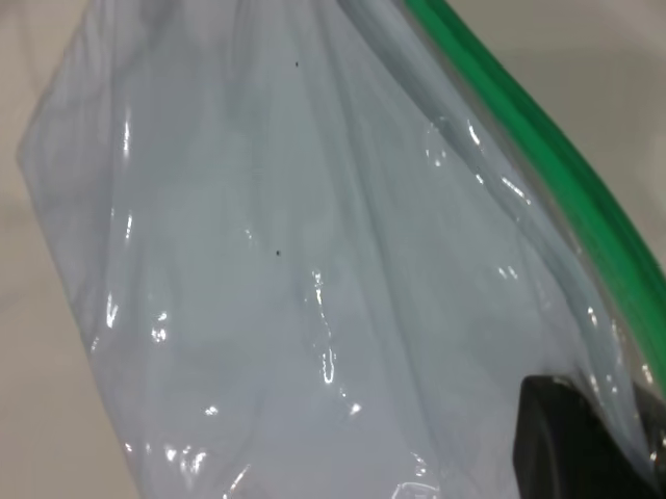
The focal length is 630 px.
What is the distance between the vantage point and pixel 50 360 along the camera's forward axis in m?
0.30

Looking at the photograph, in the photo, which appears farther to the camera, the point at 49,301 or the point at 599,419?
the point at 49,301

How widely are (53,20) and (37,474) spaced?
235 mm

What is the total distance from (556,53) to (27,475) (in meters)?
0.28

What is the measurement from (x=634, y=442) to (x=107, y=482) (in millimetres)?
229

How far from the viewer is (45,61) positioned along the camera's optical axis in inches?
13.47

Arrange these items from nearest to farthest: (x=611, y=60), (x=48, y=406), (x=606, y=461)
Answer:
1. (x=606, y=461)
2. (x=611, y=60)
3. (x=48, y=406)

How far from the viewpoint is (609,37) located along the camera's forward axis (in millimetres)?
209

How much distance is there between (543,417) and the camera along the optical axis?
120mm

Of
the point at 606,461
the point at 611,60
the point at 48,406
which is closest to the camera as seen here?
the point at 606,461

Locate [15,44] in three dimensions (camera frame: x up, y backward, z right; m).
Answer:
(0.119, -0.360, -0.176)

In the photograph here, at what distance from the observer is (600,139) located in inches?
8.01

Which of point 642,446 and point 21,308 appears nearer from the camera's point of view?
point 642,446

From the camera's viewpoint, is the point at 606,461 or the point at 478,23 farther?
the point at 478,23

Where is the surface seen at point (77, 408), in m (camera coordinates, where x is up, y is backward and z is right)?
(-0.068, -0.284, -0.111)

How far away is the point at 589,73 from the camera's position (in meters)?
0.21

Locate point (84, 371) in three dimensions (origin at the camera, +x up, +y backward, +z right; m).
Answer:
(-0.052, -0.286, -0.109)

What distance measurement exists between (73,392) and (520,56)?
0.763 feet

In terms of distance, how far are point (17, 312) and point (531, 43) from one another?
0.26 metres

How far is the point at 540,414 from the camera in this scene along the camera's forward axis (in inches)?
4.84

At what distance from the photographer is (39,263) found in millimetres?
313

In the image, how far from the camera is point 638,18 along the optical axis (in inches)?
8.08

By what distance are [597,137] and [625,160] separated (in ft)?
0.04
